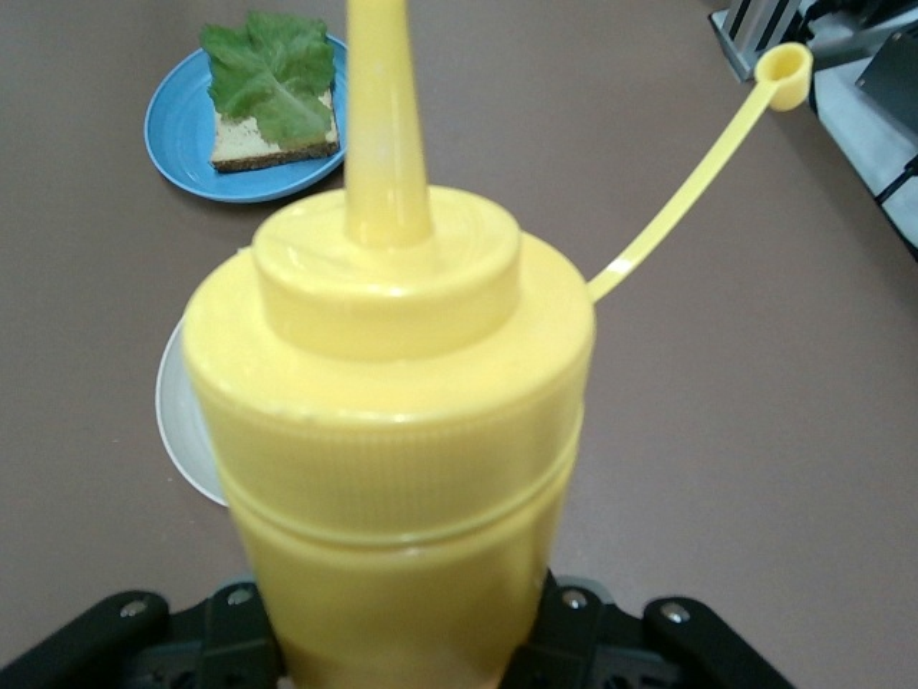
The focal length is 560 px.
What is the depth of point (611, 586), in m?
0.34
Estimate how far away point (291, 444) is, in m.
0.06
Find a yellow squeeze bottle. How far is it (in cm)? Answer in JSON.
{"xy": [387, 355], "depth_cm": 6.7}
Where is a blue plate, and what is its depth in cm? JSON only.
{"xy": [180, 114], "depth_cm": 49.5}
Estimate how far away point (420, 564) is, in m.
0.07
